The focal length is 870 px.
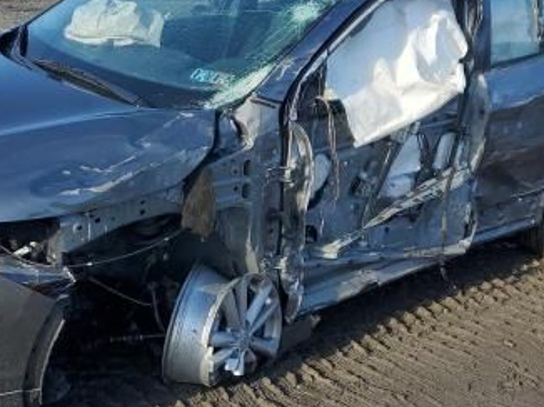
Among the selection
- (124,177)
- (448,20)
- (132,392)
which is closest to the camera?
(124,177)

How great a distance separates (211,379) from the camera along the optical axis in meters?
3.34

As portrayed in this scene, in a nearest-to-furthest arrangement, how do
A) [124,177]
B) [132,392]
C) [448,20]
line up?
[124,177] → [132,392] → [448,20]

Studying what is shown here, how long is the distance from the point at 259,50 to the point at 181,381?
1.37 m

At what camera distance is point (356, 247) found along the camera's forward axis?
3.90 m

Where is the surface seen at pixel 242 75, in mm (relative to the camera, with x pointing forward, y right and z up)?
(3478, -119, 510)

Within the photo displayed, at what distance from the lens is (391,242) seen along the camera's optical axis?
410cm

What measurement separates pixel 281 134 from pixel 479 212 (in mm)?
1696

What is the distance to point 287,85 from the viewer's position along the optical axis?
3365mm

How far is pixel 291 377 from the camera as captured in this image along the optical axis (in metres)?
3.76

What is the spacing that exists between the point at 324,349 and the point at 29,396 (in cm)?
160

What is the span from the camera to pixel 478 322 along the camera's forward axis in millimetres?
4545

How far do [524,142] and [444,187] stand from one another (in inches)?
28.3

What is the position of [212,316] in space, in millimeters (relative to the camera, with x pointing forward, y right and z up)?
(3221, -221, -420)

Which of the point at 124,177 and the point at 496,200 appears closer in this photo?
the point at 124,177

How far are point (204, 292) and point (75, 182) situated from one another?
743mm

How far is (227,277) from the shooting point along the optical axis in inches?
132

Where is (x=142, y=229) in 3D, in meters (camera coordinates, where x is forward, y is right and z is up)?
(3.09, -0.47, -0.09)

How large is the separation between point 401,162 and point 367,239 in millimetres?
394

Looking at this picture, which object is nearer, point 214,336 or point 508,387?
point 214,336

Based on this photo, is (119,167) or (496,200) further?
(496,200)

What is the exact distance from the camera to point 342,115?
365 cm

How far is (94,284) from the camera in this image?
3263 mm
